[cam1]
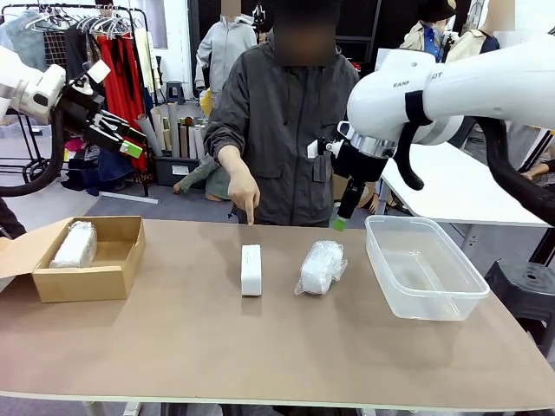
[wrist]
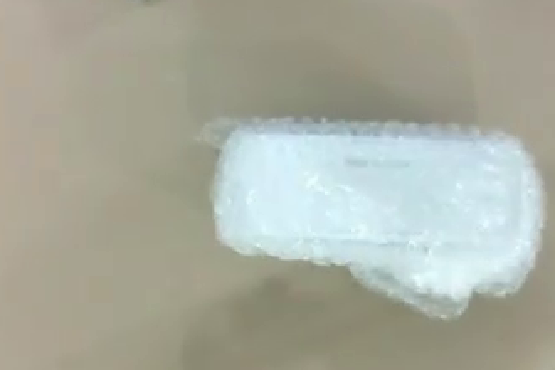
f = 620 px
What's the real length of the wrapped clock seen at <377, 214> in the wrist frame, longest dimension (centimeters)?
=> 15.4
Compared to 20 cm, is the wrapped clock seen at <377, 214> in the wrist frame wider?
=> No.
